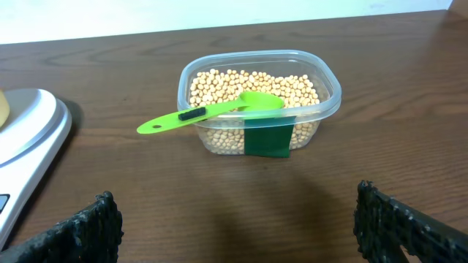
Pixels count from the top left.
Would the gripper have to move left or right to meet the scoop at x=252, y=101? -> right
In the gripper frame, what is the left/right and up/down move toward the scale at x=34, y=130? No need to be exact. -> left by 22 cm; down by 4 cm
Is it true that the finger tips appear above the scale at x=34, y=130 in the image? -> no
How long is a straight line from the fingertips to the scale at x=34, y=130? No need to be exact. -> approximately 28 cm
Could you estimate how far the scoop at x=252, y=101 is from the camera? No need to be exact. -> approximately 24 cm
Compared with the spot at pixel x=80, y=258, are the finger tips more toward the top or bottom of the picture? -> top
